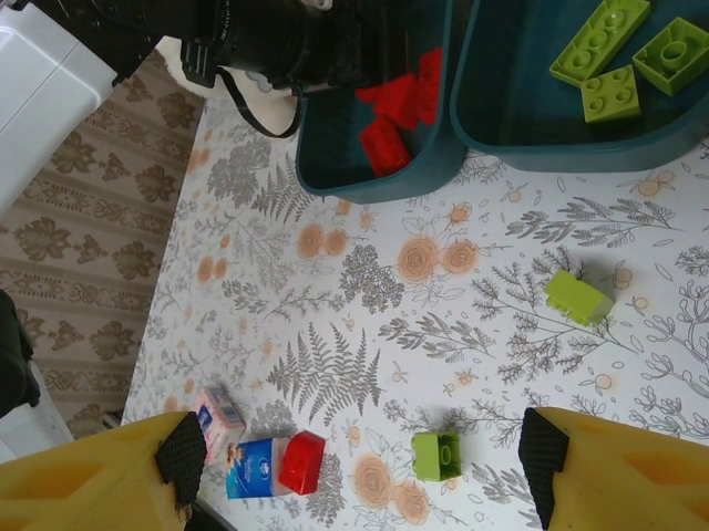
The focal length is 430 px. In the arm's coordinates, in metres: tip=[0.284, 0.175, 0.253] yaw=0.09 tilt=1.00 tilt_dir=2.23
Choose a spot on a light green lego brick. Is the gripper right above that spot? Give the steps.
Light green lego brick: pixel (616, 19)
Spot straight below the gripper: (610, 421)
Offset right in the image ≈ 0.060 m
Offset up in the image ≈ 0.269 m
Image right, in the arm's axes = (cos(yaw), sin(yaw)) = (cos(0.09), sin(0.09)) = (0.996, 0.090)
Image up, in the arm's axes = (-sin(yaw), cos(yaw)) = (-0.090, 0.996)
Move = offset right * image right + offset up * image up = 0.060 * (0.996, 0.090) + 0.269 * (-0.090, 0.996) = (0.036, 0.273) m
Target = tip + move = (0.284, 0.175) + (0.036, 0.273) = (0.320, 0.448) m
Length of the move = sqrt(0.036^2 + 0.273^2) = 0.275 m
Lined up (within 0.02 m)? 0.275 >= 0.02, so no
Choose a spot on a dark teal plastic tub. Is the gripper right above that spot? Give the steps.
Dark teal plastic tub: pixel (334, 166)
Spot straight below the gripper: (610, 421)
Offset right in the image ≈ -0.203 m
Offset up in the image ≈ 0.253 m
Image right, in the arm's axes = (cos(yaw), sin(yaw)) = (cos(0.09), sin(0.09)) = (0.996, 0.090)
Image up, in the arm's axes = (-sin(yaw), cos(yaw)) = (-0.090, 0.996)
Move = offset right * image right + offset up * image up = -0.203 * (0.996, 0.090) + 0.253 * (-0.090, 0.996) = (-0.225, 0.234) m
Target = tip + move = (0.284, 0.175) + (-0.225, 0.234) = (0.059, 0.409) m
Length of the move = sqrt((-0.225)^2 + 0.234^2) = 0.325 m
Lined up (within 0.02 m)? 0.325 >= 0.02, so no
